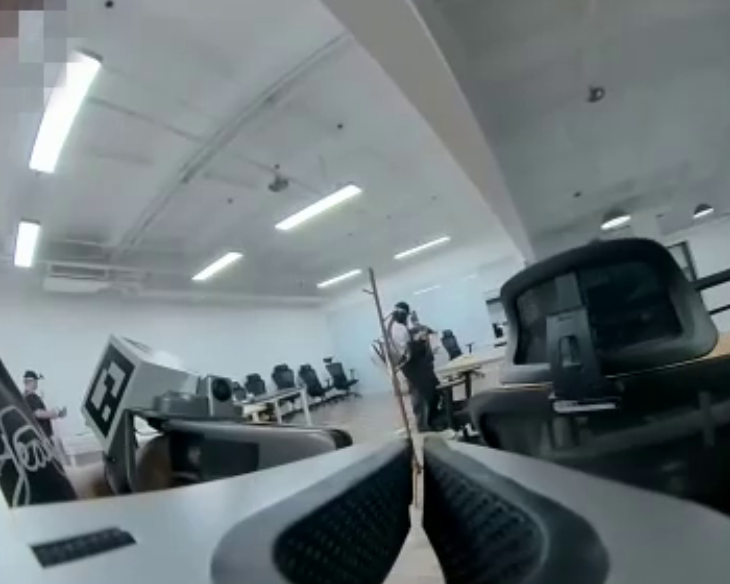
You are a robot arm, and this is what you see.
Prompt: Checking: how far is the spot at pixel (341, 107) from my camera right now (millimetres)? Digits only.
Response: 3054

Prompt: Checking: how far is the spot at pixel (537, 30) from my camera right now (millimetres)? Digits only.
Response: 2103

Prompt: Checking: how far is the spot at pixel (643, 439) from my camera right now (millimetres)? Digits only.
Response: 318

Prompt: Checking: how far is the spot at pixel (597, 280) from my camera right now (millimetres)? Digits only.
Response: 370

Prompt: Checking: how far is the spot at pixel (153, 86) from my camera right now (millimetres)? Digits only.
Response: 2109

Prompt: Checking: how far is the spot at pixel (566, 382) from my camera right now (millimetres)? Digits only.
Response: 355

